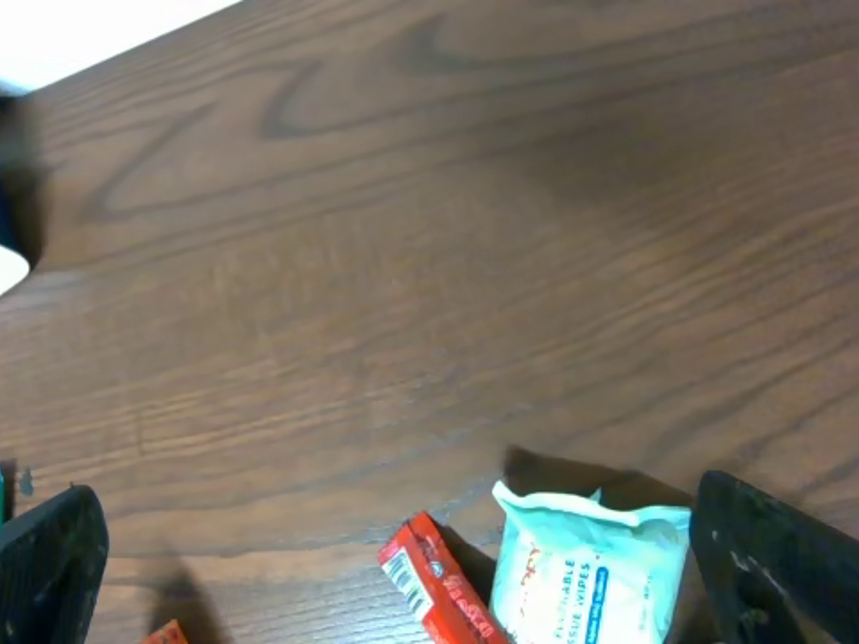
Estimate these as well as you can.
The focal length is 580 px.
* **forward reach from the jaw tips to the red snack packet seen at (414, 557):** 13.2 cm
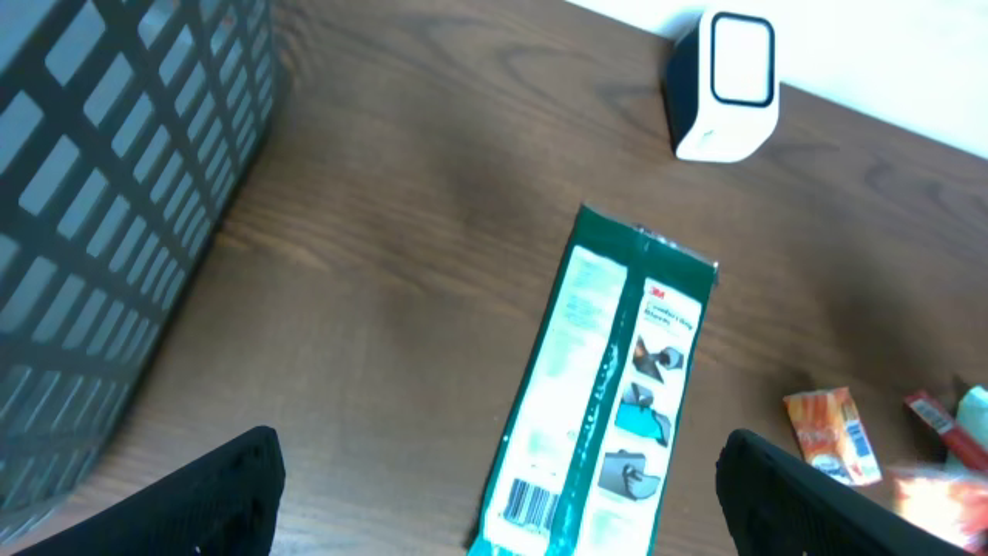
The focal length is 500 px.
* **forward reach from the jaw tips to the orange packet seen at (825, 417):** 24.9 cm
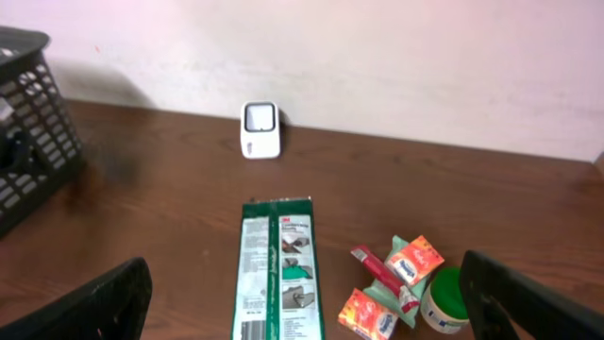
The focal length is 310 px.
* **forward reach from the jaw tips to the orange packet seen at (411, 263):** 30.3 cm
